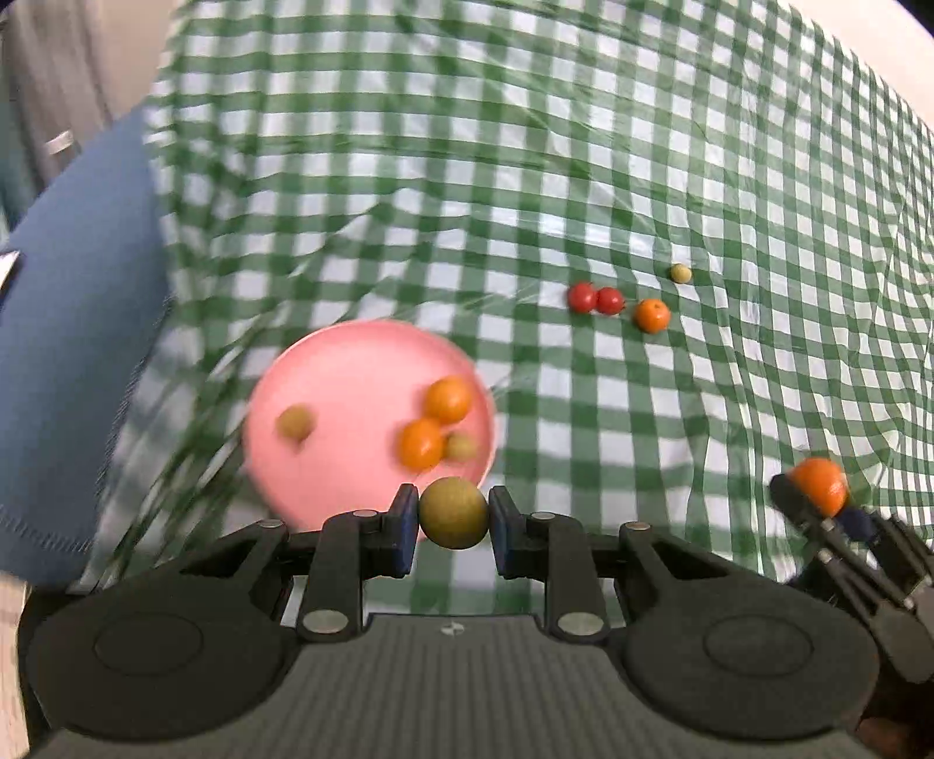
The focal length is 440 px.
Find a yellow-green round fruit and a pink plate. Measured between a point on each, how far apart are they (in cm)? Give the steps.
Yellow-green round fruit: at (452, 507), depth: about 12.8 cm
Pink plate: at (361, 375), depth: about 37.5 cm
Difference across the image: about 9.4 cm
Depth difference = 37.5 - 12.8 = 24.7 cm
Straight-line distance = sqrt(difference across the image^2 + depth difference^2) = sqrt(9.4^2 + 24.7^2) = 26.4 cm
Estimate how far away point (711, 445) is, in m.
0.378
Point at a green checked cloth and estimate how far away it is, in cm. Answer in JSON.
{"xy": [436, 164], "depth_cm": 50.5}
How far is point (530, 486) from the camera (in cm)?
34.8
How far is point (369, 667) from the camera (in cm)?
4.9
